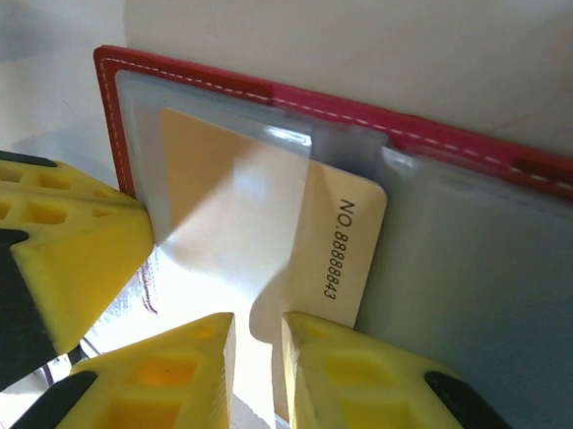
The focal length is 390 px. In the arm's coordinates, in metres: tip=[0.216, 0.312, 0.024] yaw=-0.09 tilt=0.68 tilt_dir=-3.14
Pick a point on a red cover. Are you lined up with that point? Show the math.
Red cover: pixel (517, 163)
Going straight down, the gripper lands at: (274, 318)
Gap right in the picture ≈ 0.037 m
Gap up in the picture ≈ 0.053 m
Picture right, in the arm's axes = (cos(yaw), sin(yaw)) = (cos(-0.09), sin(-0.09)) = (0.996, -0.090)
Picture up, in the arm's axes = (-sin(yaw), cos(yaw)) = (0.090, 0.996)
Move = gap right * picture right + gap up * picture up = 0.037 * (0.996, -0.090) + 0.053 * (0.090, 0.996) = (0.042, 0.049) m
New position = tip + move = (0.216, 0.312) + (0.042, 0.049) = (0.258, 0.361) m
Length of the move = sqrt(0.042^2 + 0.049^2) = 0.065 m
Lined up (within 0.02 m)? 0.065 >= 0.02, so no
